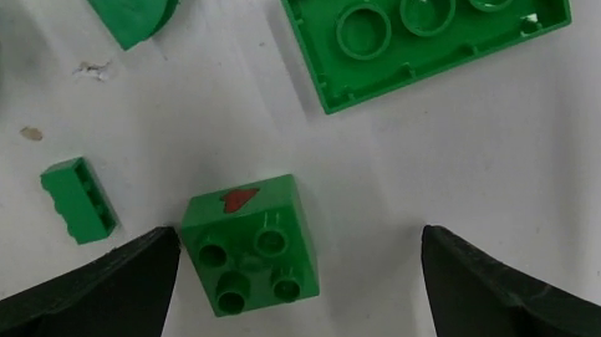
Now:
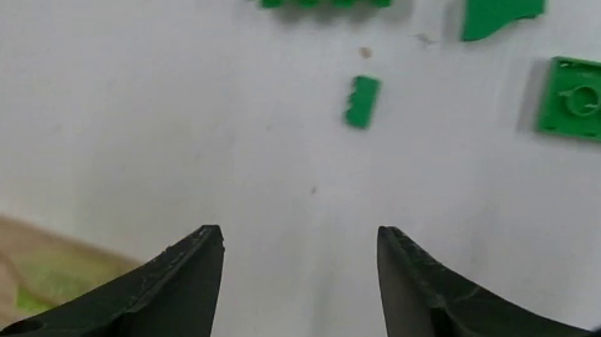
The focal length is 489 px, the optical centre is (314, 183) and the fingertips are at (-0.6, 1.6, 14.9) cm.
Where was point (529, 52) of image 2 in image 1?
out of view
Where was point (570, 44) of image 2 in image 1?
out of view
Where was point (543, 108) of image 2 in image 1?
[313, 75]
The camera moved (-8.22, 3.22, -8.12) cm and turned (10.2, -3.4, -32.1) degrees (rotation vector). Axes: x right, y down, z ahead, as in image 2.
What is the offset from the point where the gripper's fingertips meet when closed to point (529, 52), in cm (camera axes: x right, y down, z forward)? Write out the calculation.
Match in image 1: out of view, so can't triangulate
Depth ≈ 21.1 cm
Right of the camera = (x - centre x) * depth / focal length = (529 - 314) * 21.1 / 489 = 9.3 cm
Down from the camera = (y - centre y) * depth / focal length = (52 - 183) * 21.1 / 489 = -5.7 cm
Offset = (right, down, depth) - fingertips = (9.3, -5.7, 21.1) - (-0.6, 1.6, 14.9) = (9.9, -7.3, 6.2) cm
Between the fingers? no
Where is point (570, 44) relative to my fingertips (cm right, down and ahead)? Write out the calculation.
Match in image 1: out of view, so can't triangulate
Depth ≈ 20.7 cm
Right of the camera ≈ 11.0 cm
Down from the camera ≈ -6.0 cm
Offset = (right, down, depth) - fingertips = (11.0, -6.0, 20.7) - (-0.6, 1.6, 14.9) = (11.6, -7.6, 5.8) cm
Between the fingers? no
